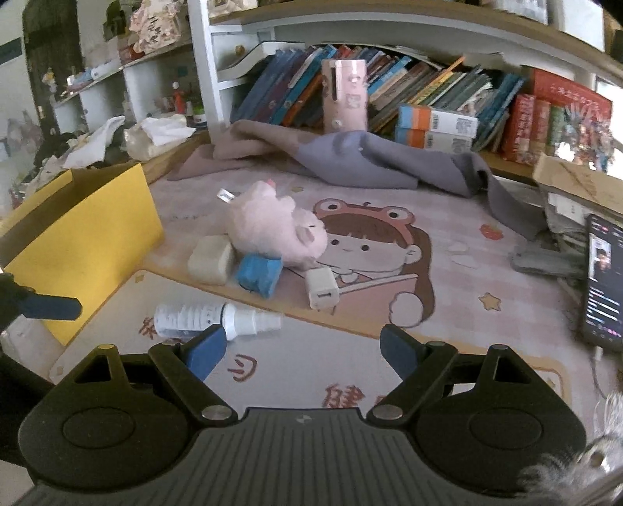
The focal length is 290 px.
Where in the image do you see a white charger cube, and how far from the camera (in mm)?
(322, 288), 262 mm

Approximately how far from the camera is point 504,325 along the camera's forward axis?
231mm

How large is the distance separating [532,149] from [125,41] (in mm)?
1183

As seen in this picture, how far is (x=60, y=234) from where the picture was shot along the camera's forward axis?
0.227 meters

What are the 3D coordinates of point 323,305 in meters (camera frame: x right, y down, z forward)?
(0.021, 0.043, 0.273)

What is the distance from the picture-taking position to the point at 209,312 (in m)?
0.236

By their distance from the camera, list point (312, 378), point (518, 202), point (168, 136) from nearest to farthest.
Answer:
point (312, 378), point (518, 202), point (168, 136)

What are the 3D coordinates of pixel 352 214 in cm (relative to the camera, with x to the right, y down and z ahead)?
(7.0, -6.3, 39.5)

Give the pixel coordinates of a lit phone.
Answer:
[602, 280]

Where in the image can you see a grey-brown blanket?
(351, 156)

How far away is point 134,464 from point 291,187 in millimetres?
460

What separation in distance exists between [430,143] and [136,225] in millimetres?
499

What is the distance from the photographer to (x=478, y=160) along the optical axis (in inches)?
15.30

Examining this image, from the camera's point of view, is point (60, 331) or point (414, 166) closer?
point (60, 331)

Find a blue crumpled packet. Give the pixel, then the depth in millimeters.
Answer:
[258,274], 283 millimeters

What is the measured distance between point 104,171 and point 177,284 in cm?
22.4

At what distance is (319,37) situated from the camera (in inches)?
23.52

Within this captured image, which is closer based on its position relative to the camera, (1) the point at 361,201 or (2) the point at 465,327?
(2) the point at 465,327

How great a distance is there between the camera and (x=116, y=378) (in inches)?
2.39

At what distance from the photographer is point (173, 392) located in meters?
0.062

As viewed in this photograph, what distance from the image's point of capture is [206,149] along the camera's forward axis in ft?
1.784

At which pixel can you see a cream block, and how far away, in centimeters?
(211, 259), 29.8 centimeters

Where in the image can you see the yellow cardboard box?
(90,229)
